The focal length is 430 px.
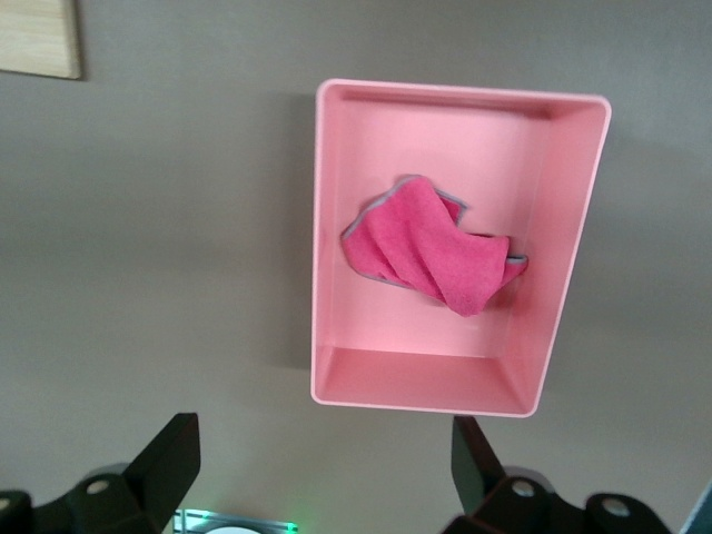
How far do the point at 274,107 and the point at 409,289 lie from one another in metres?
0.26

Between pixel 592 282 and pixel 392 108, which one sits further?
pixel 592 282

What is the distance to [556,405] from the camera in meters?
0.57

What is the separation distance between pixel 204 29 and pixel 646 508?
0.49 metres

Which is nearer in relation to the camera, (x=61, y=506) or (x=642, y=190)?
(x=61, y=506)

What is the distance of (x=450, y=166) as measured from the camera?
46.9 centimetres

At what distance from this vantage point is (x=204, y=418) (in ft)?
1.96

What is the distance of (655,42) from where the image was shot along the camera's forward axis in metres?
0.42

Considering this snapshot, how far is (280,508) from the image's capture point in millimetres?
653

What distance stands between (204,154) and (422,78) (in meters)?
0.25

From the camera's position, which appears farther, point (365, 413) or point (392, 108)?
point (365, 413)

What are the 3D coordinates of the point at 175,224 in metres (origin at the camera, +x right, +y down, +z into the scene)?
(-0.213, -0.052, 0.499)

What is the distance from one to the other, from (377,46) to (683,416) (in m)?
0.61

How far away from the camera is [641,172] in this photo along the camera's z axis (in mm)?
462

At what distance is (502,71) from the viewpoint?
43.3cm

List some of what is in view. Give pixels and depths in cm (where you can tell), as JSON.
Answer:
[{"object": "cloth", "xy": [429, 250], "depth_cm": 46.0}, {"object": "bin", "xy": [330, 233]}]

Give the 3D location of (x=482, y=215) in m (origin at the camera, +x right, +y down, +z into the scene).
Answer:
(0.140, -0.061, 0.488)

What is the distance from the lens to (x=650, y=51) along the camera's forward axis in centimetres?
42.2
